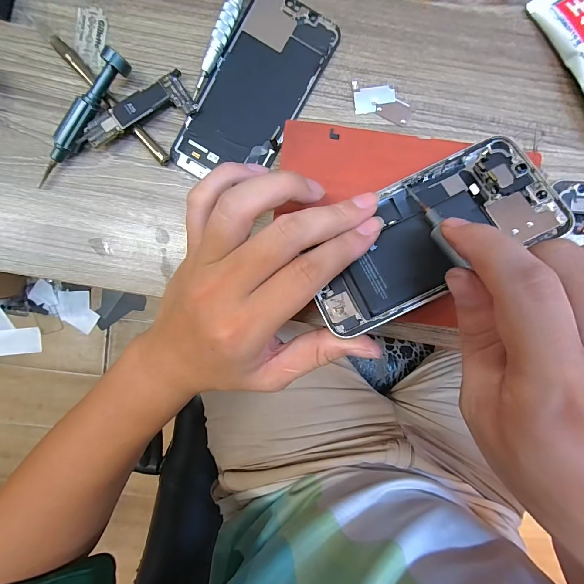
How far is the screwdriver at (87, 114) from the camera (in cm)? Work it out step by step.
Edges: (118, 53), (39, 187)
Actual size across the line of sight: about 10.7 cm
Size in pixels = sqrt((118 - 39)^2 + (187 - 53)^2) = 156 px
Focal length: about 310 px
Distance from the camera = focal length * actual size / size in pixels = 310 * 10.7 / 156 = 21.3 cm
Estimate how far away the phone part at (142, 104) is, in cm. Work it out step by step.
Edges: (78, 146), (185, 87)
Actual size across the line of sight: about 8.5 cm
Size in pixels = sqrt((185 - 78)^2 + (146 - 87)^2) = 122 px
Distance from the camera = focal length * actual size / size in pixels = 310 * 8.5 / 122 = 21.6 cm
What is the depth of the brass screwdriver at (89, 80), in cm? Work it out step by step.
Edges: (37, 20), (165, 165)
Actual size across the line of sight: about 13.7 cm
Size in pixels = sqrt((165 - 37)^2 + (165 - 20)^2) = 193 px
Distance from the camera = focal length * actual size / size in pixels = 310 * 13.7 / 193 = 22.0 cm
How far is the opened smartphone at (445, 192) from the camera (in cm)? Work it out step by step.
Edges: (315, 302), (552, 187)
Actual size across the line of sight: about 15.3 cm
Size in pixels = sqrt((552 - 315)^2 + (302 - 187)^2) = 263 px
Distance from the camera = focal length * actual size / size in pixels = 310 * 15.3 / 263 = 18.0 cm
